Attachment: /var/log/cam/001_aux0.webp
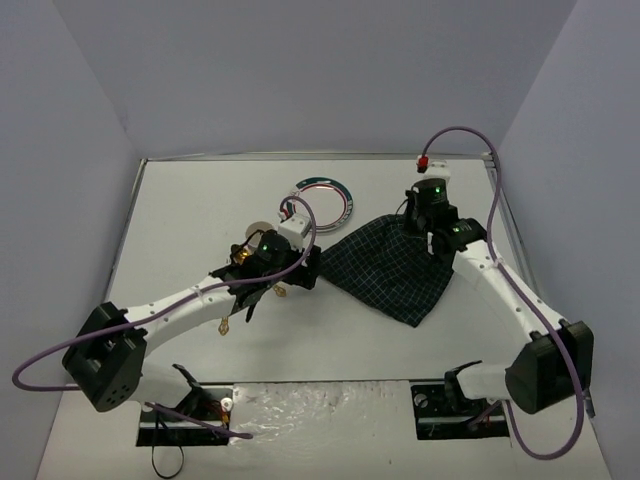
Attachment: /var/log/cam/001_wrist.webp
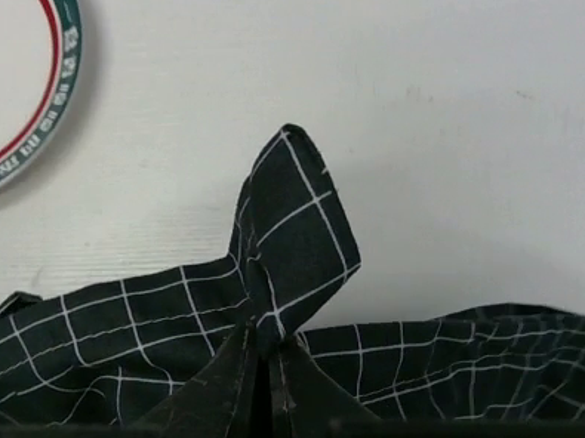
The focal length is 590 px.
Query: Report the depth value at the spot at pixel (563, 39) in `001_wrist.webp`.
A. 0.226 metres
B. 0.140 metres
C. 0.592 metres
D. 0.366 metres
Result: D
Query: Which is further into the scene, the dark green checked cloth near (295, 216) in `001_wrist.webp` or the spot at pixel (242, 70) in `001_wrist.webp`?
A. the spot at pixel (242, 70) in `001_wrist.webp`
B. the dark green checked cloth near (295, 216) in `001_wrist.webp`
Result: A
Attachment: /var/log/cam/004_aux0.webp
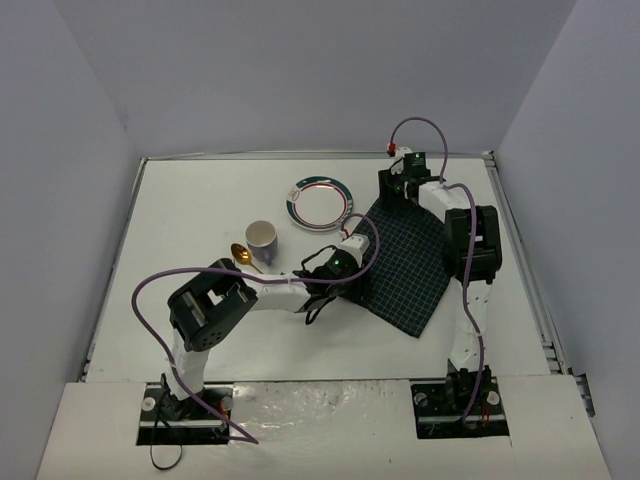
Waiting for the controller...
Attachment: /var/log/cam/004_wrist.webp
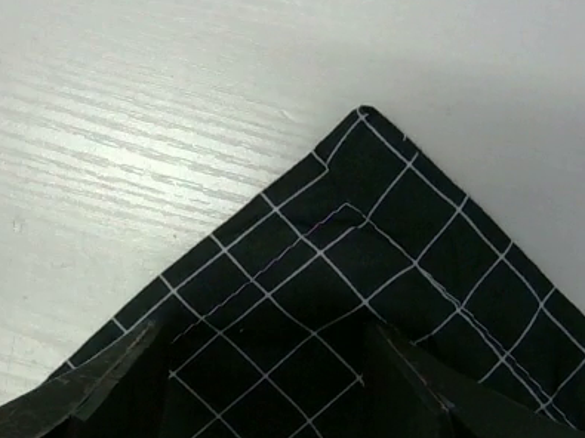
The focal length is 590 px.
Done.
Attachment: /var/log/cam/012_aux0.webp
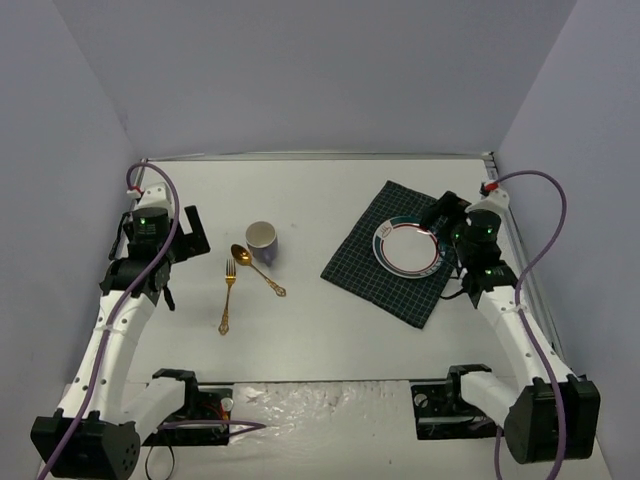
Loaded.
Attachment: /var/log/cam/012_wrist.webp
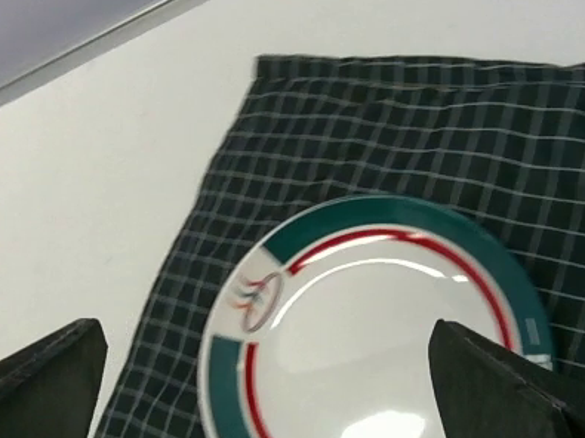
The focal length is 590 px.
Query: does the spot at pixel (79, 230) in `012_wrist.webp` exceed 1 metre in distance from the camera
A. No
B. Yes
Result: A
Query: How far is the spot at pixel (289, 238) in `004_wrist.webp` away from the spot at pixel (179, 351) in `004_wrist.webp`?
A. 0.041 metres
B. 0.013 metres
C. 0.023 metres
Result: A
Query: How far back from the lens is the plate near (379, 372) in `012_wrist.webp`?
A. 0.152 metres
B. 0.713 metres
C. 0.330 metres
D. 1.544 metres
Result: C
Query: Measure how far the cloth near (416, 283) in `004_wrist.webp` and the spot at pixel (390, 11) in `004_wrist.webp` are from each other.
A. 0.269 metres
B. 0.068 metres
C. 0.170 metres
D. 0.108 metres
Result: B
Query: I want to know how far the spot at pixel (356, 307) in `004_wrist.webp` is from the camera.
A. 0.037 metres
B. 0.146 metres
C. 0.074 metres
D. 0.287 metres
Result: B
